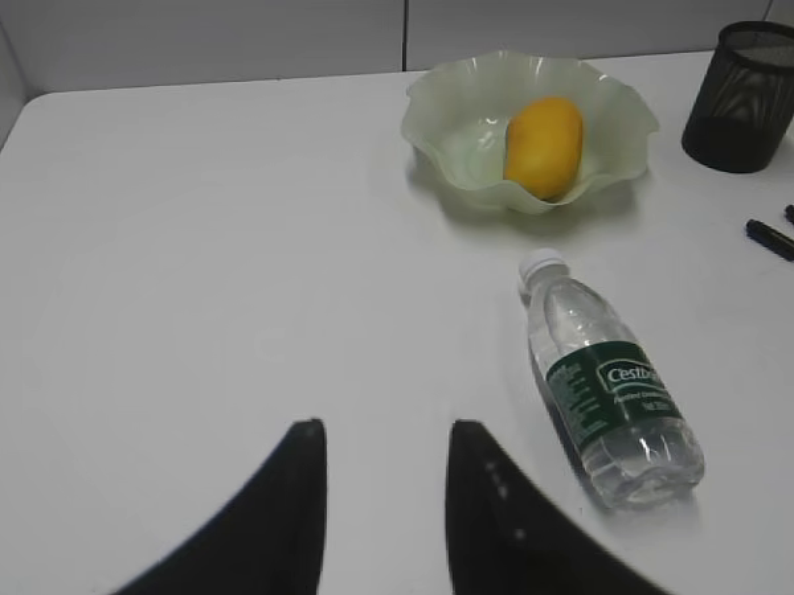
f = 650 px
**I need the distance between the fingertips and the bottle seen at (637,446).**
262mm from the fingertips.

